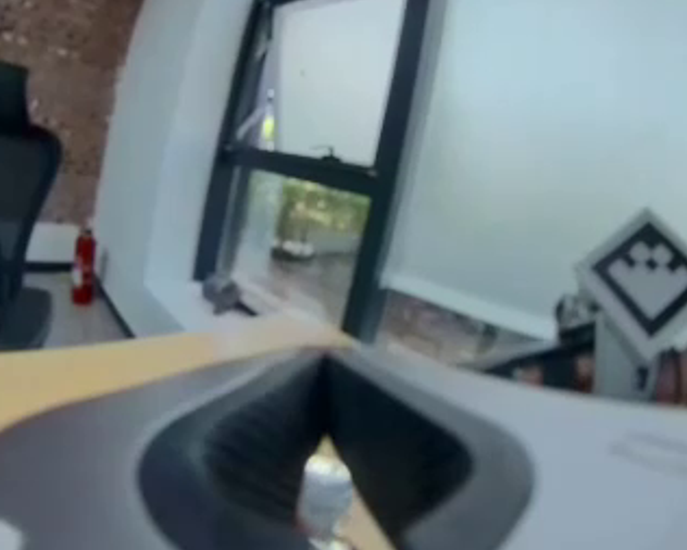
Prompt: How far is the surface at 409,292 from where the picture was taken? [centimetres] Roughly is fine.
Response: 105 cm.

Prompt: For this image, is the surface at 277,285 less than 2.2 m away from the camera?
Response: Yes.

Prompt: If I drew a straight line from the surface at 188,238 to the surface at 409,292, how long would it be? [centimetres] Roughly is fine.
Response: 107 cm.

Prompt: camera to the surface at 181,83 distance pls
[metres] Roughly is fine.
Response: 1.16 m.

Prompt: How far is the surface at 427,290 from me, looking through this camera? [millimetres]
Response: 1033 mm.

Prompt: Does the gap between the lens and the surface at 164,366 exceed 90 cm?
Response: No.

